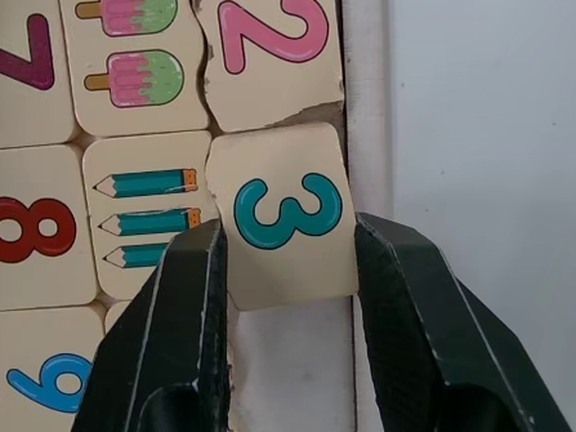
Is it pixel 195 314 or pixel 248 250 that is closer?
pixel 195 314

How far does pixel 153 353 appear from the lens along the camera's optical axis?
0.064 m

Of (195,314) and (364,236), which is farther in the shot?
(364,236)

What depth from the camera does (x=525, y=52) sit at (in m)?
0.106

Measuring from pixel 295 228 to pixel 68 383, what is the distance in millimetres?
64

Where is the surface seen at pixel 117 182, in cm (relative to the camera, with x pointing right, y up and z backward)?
(-3.6, 0.7, -10.2)

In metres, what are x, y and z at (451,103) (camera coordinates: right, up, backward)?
(0.034, 0.023, -0.107)

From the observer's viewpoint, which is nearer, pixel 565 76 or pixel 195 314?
pixel 195 314

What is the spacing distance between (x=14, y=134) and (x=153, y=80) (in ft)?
0.103

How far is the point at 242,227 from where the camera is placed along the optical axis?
3.93 inches

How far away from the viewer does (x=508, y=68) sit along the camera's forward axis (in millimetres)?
106

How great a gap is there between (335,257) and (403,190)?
0.074 ft

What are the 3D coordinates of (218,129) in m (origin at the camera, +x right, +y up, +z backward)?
(-0.015, 0.018, -0.103)

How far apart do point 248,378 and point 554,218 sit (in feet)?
0.252

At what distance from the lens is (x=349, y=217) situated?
0.099 metres

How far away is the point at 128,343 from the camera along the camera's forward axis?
0.214 ft

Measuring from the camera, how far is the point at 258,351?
0.373 ft

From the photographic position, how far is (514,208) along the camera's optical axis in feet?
0.371

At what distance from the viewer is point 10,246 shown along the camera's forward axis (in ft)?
0.336

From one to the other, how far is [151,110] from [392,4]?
0.053m
